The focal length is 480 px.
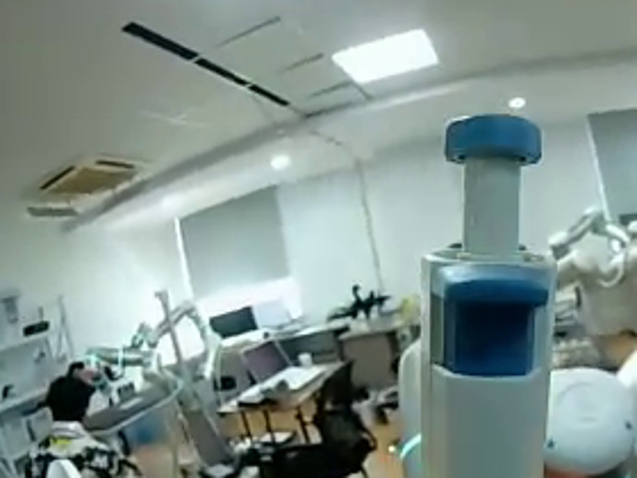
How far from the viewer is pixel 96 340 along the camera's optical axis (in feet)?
16.330

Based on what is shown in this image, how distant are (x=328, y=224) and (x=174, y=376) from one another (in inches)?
124.97

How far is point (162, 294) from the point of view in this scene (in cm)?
308.4

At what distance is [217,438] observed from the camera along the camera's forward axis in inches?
110.86

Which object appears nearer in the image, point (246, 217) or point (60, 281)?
point (60, 281)

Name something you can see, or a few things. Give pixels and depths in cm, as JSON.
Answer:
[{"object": "white-and-blue pipette", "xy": [485, 438], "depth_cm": 7.7}]

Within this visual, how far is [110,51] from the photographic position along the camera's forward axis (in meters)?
2.168

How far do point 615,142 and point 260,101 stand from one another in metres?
3.716

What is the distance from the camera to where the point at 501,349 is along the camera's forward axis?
77 millimetres

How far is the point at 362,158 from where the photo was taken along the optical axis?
5444 millimetres

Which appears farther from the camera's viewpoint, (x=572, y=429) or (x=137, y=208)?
(x=137, y=208)

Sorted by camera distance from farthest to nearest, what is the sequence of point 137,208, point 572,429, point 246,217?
point 246,217
point 137,208
point 572,429

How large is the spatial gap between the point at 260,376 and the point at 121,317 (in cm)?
345.1

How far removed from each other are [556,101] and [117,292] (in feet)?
17.088

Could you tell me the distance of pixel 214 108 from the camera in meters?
3.364

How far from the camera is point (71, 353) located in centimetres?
450.7

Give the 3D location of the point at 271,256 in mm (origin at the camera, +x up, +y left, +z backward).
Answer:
(-196, 579, -5962)

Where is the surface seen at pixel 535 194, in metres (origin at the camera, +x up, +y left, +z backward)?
(0.516, -2.244, -4.716)
